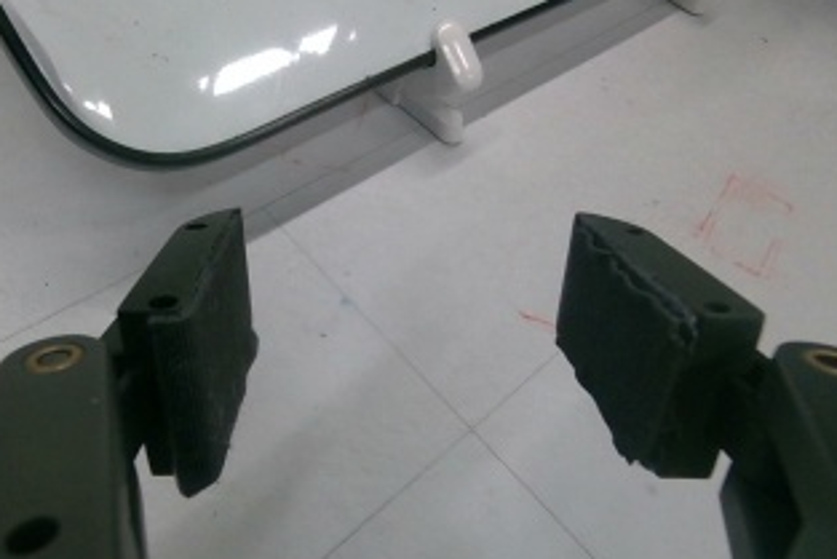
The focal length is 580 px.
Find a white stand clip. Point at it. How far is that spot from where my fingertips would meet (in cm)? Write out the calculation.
Where the fingertips would meet: pixel (397, 285), depth ≈ 10.8 cm
White stand clip: pixel (429, 92), depth ≈ 19.8 cm
Ahead = object depth - fingertip depth = 19.8 - 10.8 = 9.0 cm
Right of the fingertips ≈ 1.5 cm
Down from the fingertips ≈ -7.0 cm
Total distance = √(ahead² + right² + down²) = √(9.0² + 1.5² + (-7.0)²) = 11.5 cm
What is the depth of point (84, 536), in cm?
5.3
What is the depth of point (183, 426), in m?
0.084
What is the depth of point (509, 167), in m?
0.207
